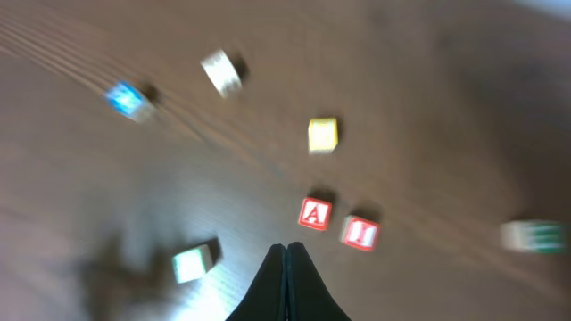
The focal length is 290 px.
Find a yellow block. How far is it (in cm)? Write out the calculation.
Pixel: (324, 139)
Edges: (323, 119), (323, 152)
Apparent size = 152 - 119 = 33 px
True size ~ 3.9 cm
Depth = focal length * true size / apparent size = 290 * 3.9 / 33 = 34.3 cm
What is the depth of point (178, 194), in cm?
36.2
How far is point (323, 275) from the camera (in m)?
0.34
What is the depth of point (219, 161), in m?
0.37
